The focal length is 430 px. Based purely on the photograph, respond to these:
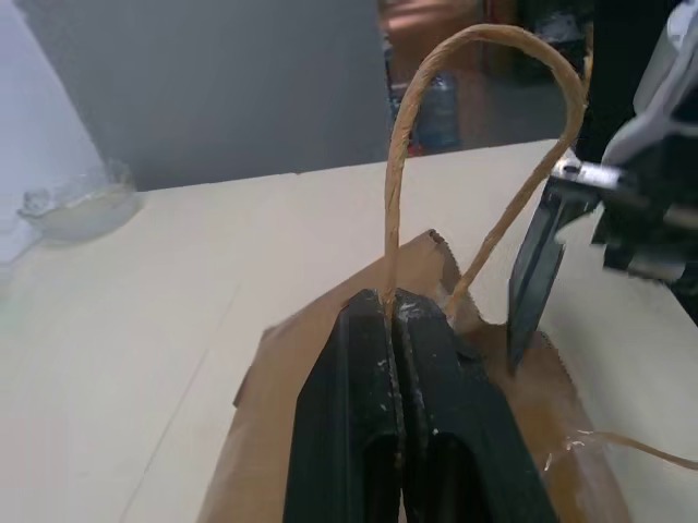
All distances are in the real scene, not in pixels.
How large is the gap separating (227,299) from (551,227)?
1.142 ft

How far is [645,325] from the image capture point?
0.312 metres

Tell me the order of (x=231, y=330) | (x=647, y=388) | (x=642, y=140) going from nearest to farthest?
(x=642, y=140), (x=647, y=388), (x=231, y=330)

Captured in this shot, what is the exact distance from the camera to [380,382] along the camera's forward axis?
63 mm

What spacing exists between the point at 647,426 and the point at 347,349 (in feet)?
0.876

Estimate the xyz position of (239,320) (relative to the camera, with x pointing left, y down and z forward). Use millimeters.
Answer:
(105, 54, 411)

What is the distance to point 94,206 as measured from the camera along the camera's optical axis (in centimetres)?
61.4

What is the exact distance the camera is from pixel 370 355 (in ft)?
0.225

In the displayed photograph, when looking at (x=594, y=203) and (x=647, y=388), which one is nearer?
(x=594, y=203)

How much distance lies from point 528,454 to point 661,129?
0.152 metres

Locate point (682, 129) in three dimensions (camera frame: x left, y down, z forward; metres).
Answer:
(-0.118, -0.048, 0.151)

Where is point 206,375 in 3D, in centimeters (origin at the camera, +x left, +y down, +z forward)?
(12.0, 9.4, 36.3)

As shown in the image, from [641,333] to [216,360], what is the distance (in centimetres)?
33.4

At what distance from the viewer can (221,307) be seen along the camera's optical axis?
1.426ft

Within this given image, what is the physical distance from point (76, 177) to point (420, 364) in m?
0.833

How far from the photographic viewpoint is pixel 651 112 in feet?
0.517

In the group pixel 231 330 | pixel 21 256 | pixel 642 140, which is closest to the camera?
pixel 642 140

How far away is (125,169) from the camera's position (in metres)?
0.669

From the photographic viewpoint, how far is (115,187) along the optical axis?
2.206ft

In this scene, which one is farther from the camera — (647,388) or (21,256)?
(21,256)

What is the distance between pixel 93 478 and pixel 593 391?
0.347 meters

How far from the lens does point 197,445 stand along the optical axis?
0.309 meters

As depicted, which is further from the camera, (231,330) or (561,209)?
(231,330)
